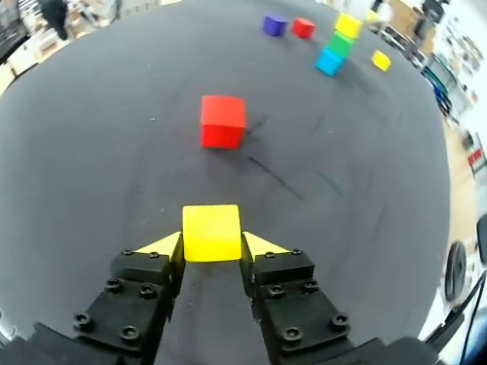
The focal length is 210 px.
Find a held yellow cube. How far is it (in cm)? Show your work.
Pixel: (211, 233)
Opposite edges: (182, 234), (241, 232)
Span in pixels = sqrt((241 - 182)**2 + (234 - 232)**2) = 59 px
Actual span ~ 3.0 cm
Distance from the camera = focal length * actual span / span in pixels = 210 * 3.0 / 59 = 10.7 cm
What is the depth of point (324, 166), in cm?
17.4
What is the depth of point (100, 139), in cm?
16.2
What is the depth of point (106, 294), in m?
0.05
